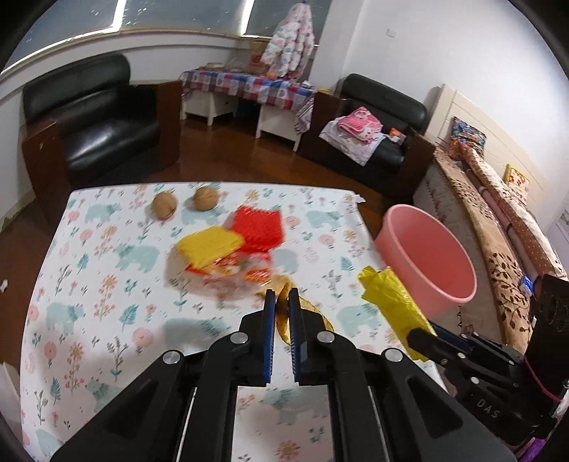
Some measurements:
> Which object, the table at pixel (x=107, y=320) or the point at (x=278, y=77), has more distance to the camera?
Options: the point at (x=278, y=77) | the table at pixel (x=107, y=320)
the point at (x=278, y=77)
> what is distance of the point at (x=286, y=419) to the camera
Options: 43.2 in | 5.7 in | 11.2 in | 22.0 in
5.7 in
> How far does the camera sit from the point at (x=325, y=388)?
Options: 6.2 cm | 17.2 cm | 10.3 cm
17.2 cm
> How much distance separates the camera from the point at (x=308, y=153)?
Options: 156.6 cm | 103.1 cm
156.6 cm
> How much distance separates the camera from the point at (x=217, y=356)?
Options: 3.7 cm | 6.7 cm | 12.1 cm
6.7 cm
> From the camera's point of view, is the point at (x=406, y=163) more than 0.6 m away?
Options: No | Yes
Yes
